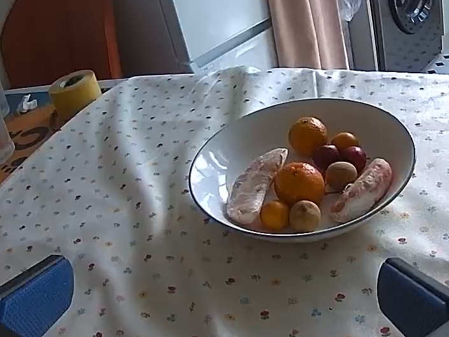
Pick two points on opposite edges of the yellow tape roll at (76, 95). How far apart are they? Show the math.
Physical size ≈ 8.2 cm
Edge pixels: (53, 107), (95, 75)
Size in the image = √((95 - 53)² + (107 - 75)²) = 53 px
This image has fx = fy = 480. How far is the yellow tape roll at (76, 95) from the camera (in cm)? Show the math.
Distance from the camera = focal length × physical size / size in the image = 480 × 8.2 / 53 = 74.3 cm
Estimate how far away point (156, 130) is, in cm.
60.9
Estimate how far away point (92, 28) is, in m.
1.229
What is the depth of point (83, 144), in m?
0.616
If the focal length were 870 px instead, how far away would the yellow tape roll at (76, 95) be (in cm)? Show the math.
Distance from the camera = focal length × physical size / size in the image = 870 × 8.2 / 53 = 134.6 cm
